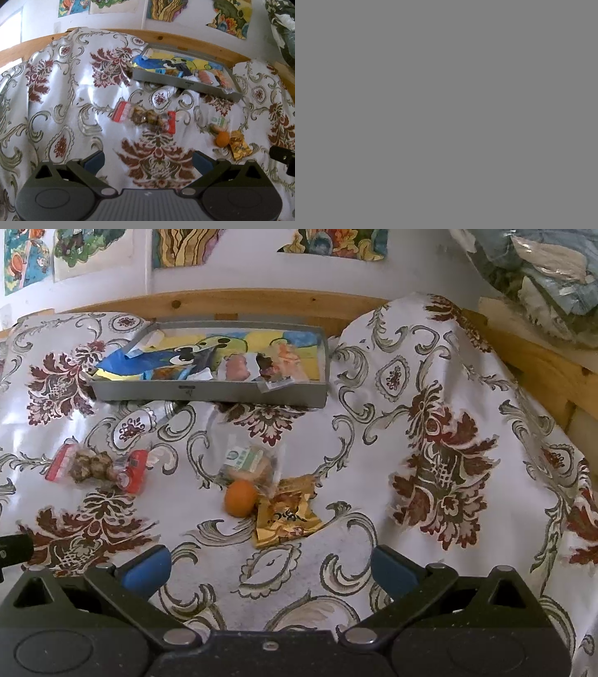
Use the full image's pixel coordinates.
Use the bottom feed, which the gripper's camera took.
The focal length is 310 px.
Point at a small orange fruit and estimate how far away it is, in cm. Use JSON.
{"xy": [241, 498], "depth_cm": 29.9}
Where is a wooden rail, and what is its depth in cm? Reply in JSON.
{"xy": [226, 299], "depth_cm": 55.3}
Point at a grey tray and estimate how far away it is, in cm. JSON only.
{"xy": [209, 392], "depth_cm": 39.1}
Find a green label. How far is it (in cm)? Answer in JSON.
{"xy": [249, 462], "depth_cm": 33.5}
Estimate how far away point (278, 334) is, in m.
0.558
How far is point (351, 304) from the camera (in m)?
0.537
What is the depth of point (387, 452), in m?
0.324
